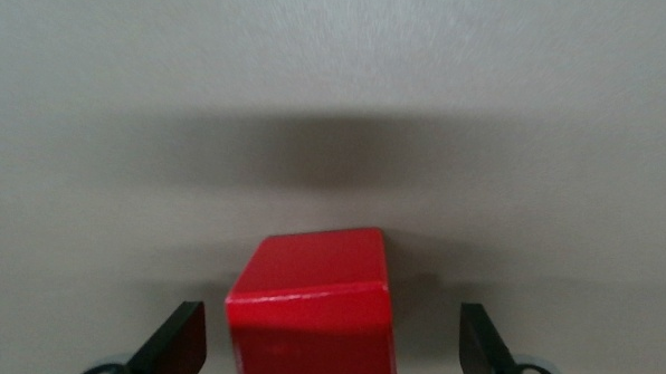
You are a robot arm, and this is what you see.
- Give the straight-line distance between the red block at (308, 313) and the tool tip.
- My estimate: 39 mm.
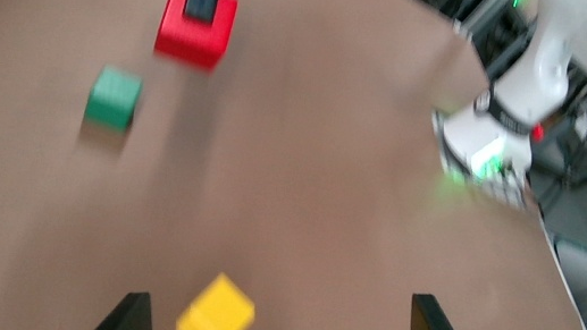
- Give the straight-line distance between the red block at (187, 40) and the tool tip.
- My estimate: 279 mm.
